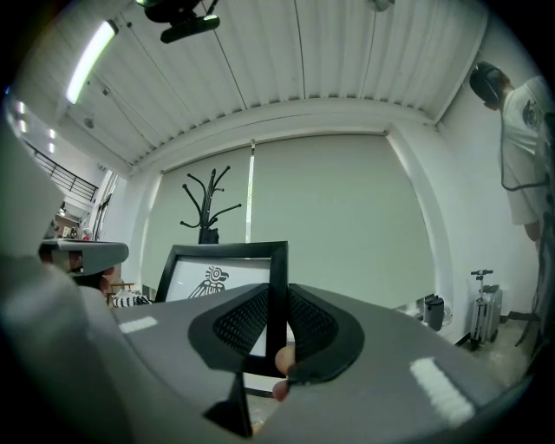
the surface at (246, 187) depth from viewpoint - 129.6 centimeters
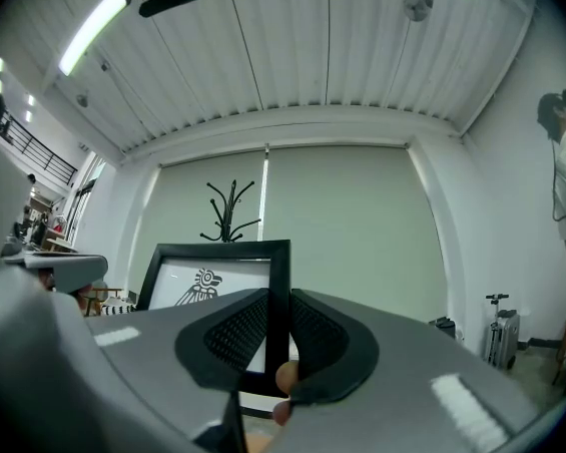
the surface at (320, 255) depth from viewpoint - 120.6 centimeters
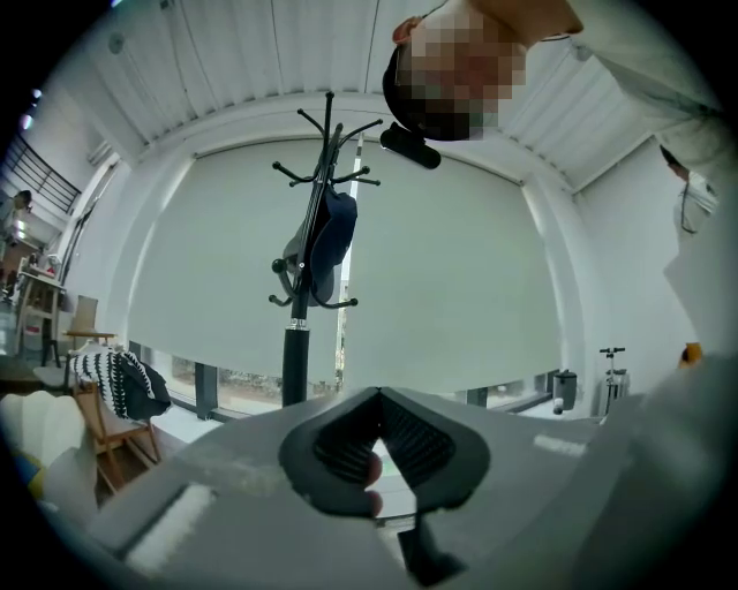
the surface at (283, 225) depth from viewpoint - 91.8 centimeters
